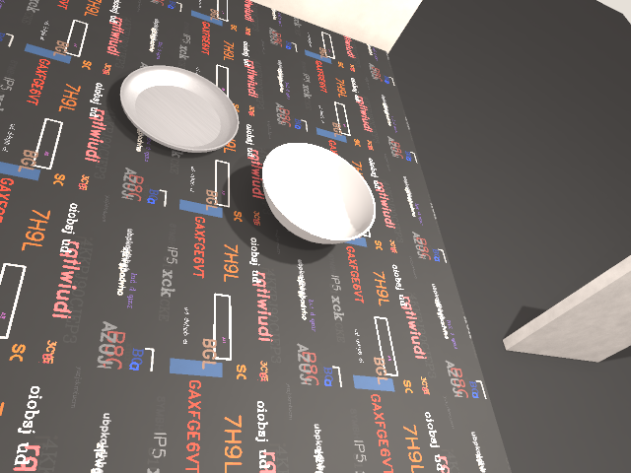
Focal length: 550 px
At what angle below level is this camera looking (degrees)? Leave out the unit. 44
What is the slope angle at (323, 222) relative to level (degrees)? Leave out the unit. 2
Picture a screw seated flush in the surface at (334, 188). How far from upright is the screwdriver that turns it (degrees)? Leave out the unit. 47
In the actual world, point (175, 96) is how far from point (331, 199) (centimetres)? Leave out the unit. 27
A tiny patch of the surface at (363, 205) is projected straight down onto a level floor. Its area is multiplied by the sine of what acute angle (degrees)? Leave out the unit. 27
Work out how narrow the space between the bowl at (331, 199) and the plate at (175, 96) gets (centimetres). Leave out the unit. 7
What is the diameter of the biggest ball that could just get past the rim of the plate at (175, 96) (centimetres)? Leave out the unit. 16
